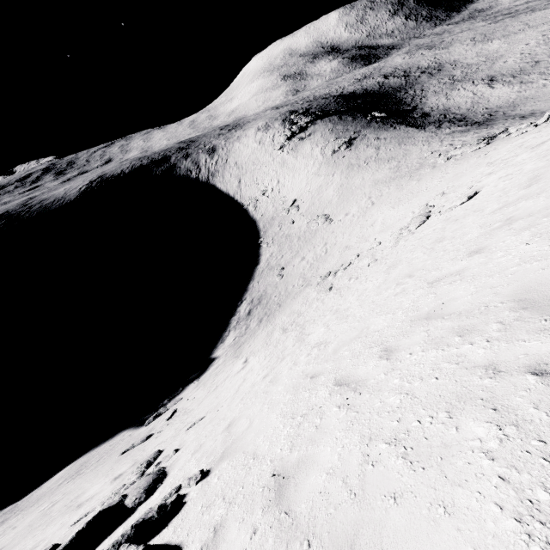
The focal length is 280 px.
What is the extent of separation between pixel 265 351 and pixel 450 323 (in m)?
14.6

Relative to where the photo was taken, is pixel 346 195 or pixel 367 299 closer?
pixel 367 299

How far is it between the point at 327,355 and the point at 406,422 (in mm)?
5183

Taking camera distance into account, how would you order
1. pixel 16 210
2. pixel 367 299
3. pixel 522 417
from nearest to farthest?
pixel 522 417 < pixel 367 299 < pixel 16 210

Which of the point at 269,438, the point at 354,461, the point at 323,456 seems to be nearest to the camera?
the point at 354,461

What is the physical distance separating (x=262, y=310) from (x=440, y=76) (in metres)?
73.0

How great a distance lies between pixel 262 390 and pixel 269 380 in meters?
0.86

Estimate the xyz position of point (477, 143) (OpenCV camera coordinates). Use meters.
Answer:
(19.31, -12.58, 26.23)

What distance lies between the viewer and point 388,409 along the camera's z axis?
3742 mm

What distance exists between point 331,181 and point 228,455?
44262mm

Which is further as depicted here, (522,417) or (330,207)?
(330,207)

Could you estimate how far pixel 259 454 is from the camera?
17.6ft

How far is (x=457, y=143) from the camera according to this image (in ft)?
103

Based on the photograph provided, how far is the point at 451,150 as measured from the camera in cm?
2995

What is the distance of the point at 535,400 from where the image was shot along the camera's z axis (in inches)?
94.3

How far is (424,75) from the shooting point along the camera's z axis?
2682 inches

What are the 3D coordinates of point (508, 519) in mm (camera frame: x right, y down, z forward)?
(1542, 1616, 1817)

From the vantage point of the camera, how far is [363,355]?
6.27 metres

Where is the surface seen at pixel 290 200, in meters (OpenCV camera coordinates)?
(2.85, -13.31, 49.25)

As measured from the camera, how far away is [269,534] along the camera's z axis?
3111 mm

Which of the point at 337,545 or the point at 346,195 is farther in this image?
the point at 346,195

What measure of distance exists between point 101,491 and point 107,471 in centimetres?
238

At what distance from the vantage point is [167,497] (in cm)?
604
